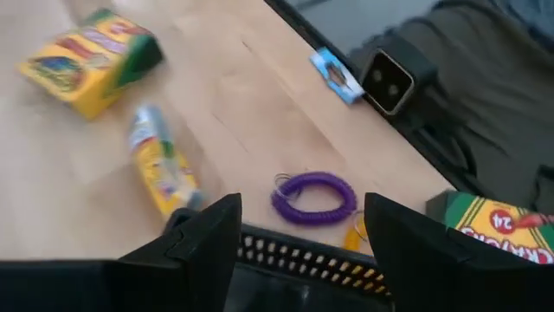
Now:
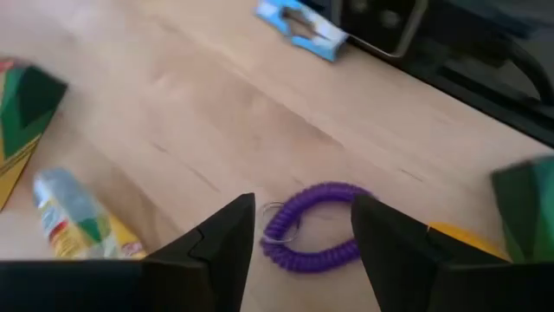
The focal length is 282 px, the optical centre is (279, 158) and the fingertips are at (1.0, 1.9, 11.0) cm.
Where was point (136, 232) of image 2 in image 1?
[189, 163]
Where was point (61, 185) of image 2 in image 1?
[155, 116]
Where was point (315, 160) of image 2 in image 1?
[321, 158]
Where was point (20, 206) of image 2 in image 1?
[105, 122]
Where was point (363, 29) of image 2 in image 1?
[375, 91]
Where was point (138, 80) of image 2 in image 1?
[215, 71]
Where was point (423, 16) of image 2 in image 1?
[412, 95]
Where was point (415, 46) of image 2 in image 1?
[403, 112]
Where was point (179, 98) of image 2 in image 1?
[241, 92]
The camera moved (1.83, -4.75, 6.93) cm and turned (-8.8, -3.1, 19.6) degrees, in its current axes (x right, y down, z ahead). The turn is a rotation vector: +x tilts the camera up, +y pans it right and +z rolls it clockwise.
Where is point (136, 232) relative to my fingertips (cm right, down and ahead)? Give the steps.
Match in image 1: (189, 163)
Lens distortion: small
With the camera's turn undone = (189, 163) rotated by (8.8, 3.1, -19.6) degrees = (205, 148)
Disparity in y = 148 - 232 = -84 px
Pixels from centre = 148 - 158 = -10 px
Depth = (focal length * move down - pixels from centre * move ahead) / disparity = (282 * (-4.75) - (-10) * 6.93) / (-84) = (-1339.5 - (-69.3)) / (-84) = -1270.2 / (-84) = 15.1 cm
Right of the camera = (x - centre x) * depth / focal length = (136 - 279) * 15.1 / 282 = -7.7 cm
Down from the camera = (y - centre y) * depth / focal length = (232 - 158) * 15.1 / 282 = 4.0 cm
From the fingertips = (right, down, depth) - fingertips = (-7.7, 4.0, 15.1) - (1.0, 1.9, 11.0) = (-8.7, 2.1, 4.1) cm
Would closing now pinch that exact spot? no
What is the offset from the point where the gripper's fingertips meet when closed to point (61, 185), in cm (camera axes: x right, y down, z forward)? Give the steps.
Match in image 1: (155, 116)
Lens distortion: small
With the camera's turn undone = (155, 116) rotated by (8.8, 3.1, -19.6) degrees = (156, 115)
Disparity in x = 156 - 61 = 95 px
Pixels from centre = 156 - 279 = -123 px
Depth = (focal length * move right - pixels from centre * move ahead) / disparity = (282 * 1.83 - (-123) * 6.93) / 95 = (516.06 - (-852.39)) / 95 = 1368.45 / 95 = 14.4 cm
Right of the camera ≈ -11.3 cm
Down from the camera ≈ 1.4 cm
From the fingertips = (right, down, depth) - fingertips = (-11.3, 1.4, 14.4) - (1.0, 1.9, 11.0) = (-12.3, -0.5, 3.4) cm
Would closing now pinch that exact spot? no
